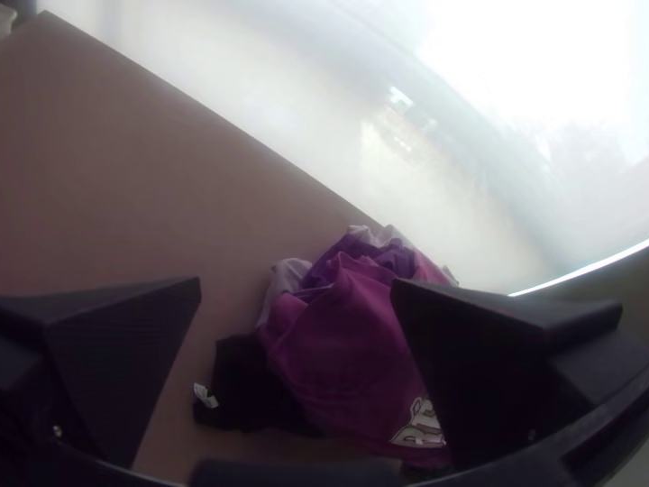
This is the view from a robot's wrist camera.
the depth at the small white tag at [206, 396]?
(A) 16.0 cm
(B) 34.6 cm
B
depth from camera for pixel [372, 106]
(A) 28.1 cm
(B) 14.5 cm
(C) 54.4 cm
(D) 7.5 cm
C
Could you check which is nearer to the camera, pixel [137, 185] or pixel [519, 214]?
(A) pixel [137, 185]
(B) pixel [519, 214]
A
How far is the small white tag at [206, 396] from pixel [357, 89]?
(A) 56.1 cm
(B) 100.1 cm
A
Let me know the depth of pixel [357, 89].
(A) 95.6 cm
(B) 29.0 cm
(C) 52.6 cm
C
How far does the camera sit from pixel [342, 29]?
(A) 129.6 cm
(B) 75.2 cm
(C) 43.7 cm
C
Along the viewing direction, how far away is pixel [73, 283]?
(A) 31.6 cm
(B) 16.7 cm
A
